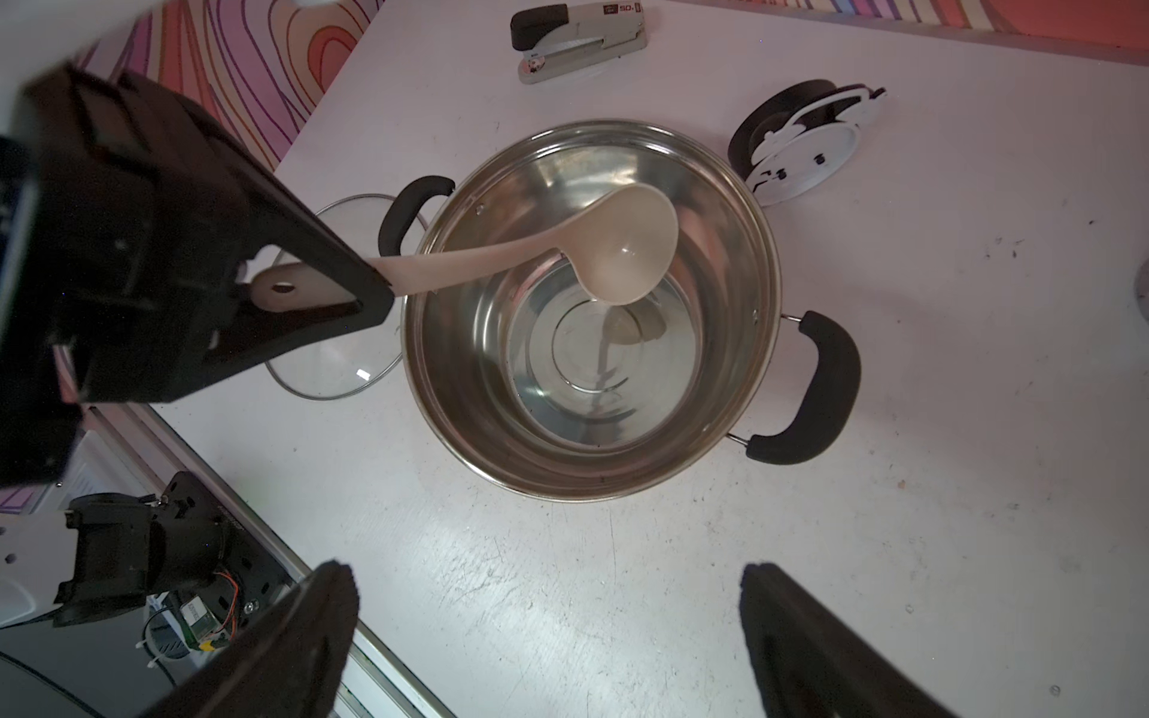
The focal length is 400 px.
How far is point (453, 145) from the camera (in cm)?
50.4
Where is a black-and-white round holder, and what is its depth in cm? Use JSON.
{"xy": [799, 136], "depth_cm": 29.7}
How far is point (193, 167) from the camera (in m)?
0.082
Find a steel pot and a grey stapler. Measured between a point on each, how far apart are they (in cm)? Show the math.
Steel pot: pixel (576, 397), depth ≈ 38.3 cm
Grey stapler: pixel (564, 38), depth ≈ 45.2 cm
Offset in the image plane ≈ 37.0 cm
Depth offset = 45.2 − 38.3 = 6.9 cm
Straight-line distance = √(offset in the image plane² + depth offset²) = √(37.0² + 6.9²) = 37.6 cm
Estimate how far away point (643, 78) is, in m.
0.454
